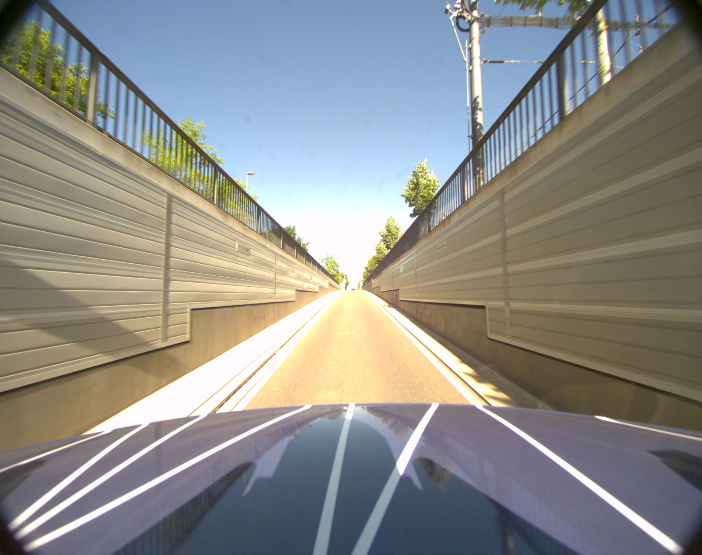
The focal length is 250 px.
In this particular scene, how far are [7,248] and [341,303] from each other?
48.2 ft

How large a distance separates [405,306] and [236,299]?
6628 mm

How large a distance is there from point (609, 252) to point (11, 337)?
16.0 ft

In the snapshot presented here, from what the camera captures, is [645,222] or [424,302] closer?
[645,222]

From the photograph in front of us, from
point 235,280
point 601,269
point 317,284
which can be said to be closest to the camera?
point 601,269

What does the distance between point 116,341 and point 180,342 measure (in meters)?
1.06

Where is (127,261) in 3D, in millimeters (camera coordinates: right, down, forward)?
(-2717, -230, 2984)

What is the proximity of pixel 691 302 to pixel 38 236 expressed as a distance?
16.2 feet

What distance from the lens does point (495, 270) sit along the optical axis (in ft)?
12.0

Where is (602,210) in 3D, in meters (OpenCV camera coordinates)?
(2.11, -0.58, 2.08)

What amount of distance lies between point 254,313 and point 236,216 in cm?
258

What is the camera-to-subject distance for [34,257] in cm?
212

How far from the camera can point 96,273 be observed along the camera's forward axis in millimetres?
2632

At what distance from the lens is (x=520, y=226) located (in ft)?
10.1

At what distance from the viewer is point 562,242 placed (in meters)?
2.47

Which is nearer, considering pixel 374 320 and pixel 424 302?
pixel 424 302

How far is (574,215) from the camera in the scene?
2334 mm

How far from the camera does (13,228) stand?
2003mm

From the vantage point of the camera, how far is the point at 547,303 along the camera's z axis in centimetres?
269

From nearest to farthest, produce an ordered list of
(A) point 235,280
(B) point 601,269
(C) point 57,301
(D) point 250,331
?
(B) point 601,269
(C) point 57,301
(A) point 235,280
(D) point 250,331

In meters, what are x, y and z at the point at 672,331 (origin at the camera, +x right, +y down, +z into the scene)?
(2.12, 0.34, 1.64)

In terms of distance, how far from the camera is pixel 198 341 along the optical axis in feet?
14.2

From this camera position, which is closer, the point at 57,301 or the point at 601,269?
the point at 601,269
